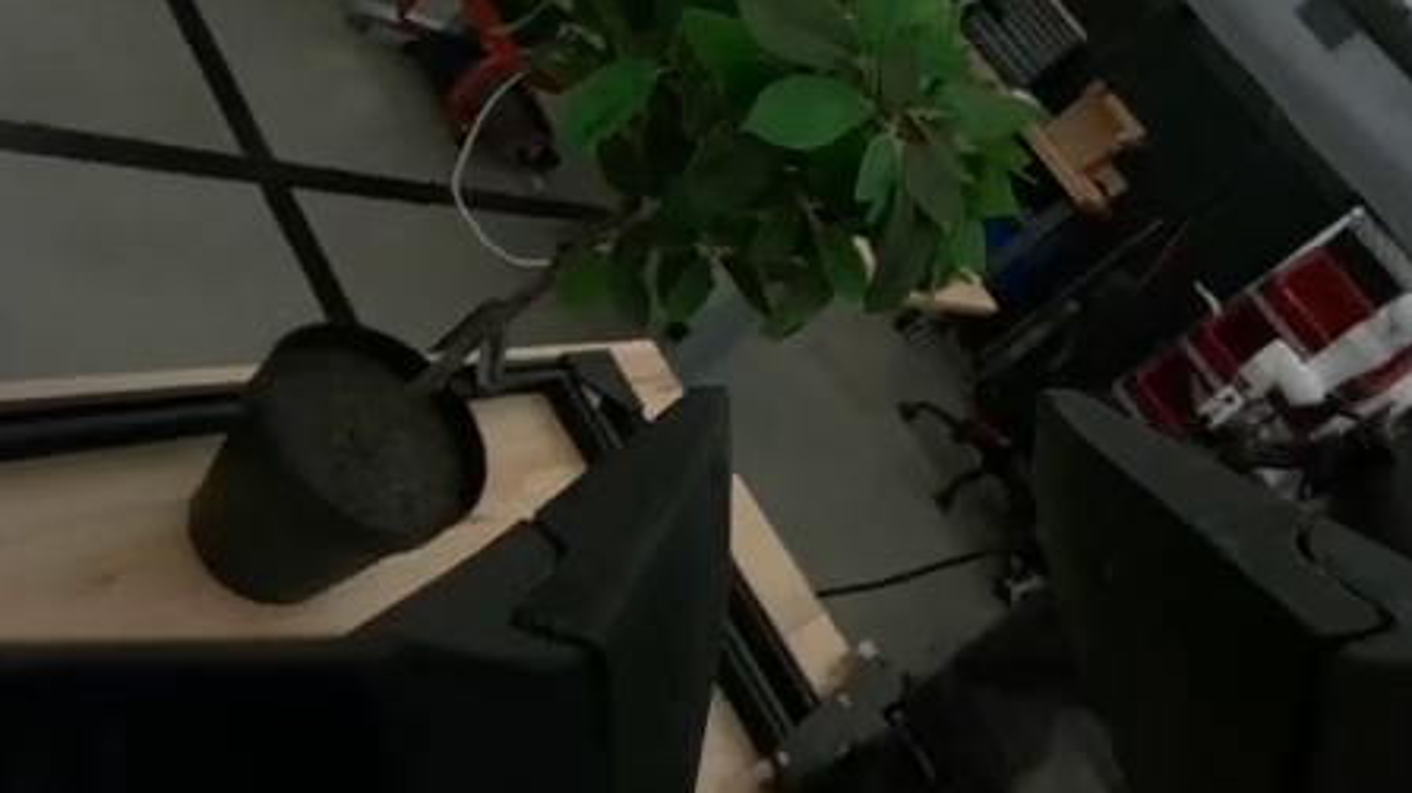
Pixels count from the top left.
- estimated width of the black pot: 4.0 inches
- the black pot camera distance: 18.0 inches
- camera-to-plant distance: 12.9 inches
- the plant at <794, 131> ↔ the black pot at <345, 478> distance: 10.9 inches
